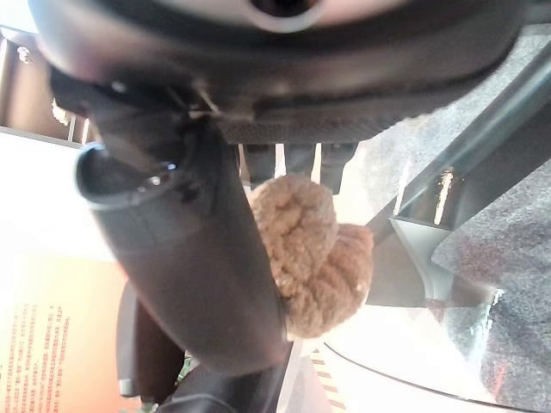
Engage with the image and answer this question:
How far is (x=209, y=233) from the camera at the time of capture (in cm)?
6.3

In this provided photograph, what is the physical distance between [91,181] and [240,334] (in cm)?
6.1

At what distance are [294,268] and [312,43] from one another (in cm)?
6.7

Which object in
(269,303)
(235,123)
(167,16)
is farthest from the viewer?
(269,303)

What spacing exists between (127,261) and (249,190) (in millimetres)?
78

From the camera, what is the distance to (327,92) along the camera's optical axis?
53 mm

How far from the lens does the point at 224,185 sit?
0.211 ft

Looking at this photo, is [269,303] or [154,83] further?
[269,303]

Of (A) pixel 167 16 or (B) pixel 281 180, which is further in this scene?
(B) pixel 281 180

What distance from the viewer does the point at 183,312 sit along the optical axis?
7.3 cm

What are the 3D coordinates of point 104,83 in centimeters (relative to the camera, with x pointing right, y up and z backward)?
(-3.2, 2.5, -4.9)

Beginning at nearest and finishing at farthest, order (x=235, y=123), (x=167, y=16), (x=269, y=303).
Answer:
(x=167, y=16) → (x=235, y=123) → (x=269, y=303)

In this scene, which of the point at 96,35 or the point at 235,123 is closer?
the point at 96,35

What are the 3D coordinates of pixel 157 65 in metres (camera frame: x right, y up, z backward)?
(-0.021, 0.027, -0.046)

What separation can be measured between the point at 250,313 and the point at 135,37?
7.3cm

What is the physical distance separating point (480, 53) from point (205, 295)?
8.1 centimetres

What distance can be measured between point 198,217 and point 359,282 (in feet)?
0.21

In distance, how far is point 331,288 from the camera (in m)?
0.09

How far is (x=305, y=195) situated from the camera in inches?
3.62

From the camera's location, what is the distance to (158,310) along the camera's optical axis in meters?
0.07

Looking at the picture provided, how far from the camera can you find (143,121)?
5.2 centimetres

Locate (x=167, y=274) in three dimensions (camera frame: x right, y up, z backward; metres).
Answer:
(-0.027, -0.015, -0.065)

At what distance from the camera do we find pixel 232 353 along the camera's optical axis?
8.7cm
